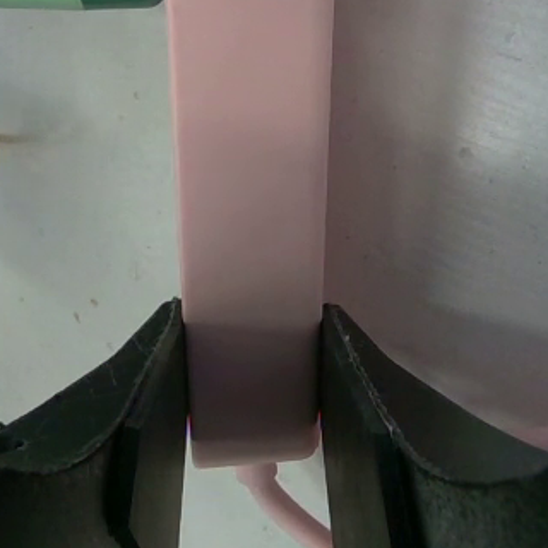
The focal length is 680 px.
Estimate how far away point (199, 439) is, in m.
0.08
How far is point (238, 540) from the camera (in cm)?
21.8
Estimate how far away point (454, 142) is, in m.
0.13
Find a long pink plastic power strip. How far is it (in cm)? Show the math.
Position in the image: (250, 74)
Opposite edges: (177, 142), (327, 142)
Span in the image = 327 - 177 = 150 px
Real span ≈ 2.5 cm
Depth = focal length × real span / span in the image = 680 × 2.5 / 150 = 11.3 cm
